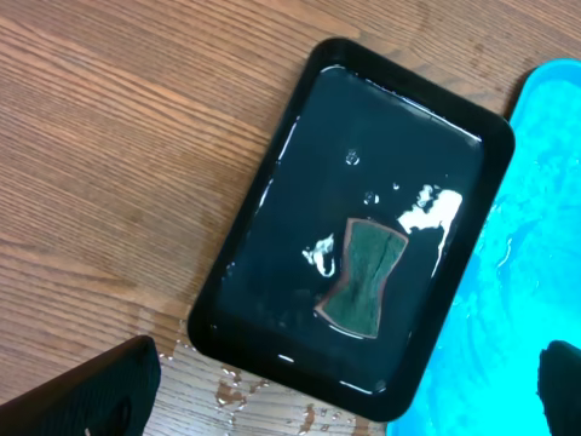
The side of the gripper that the green hourglass-shaped sponge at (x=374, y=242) is on is the right.
The forward offset of the small black rectangular tray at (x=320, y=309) from the gripper's fingertips along the gripper's pointing direction is 19 centimeters.
From the lens, the green hourglass-shaped sponge is about 32 centimeters away.
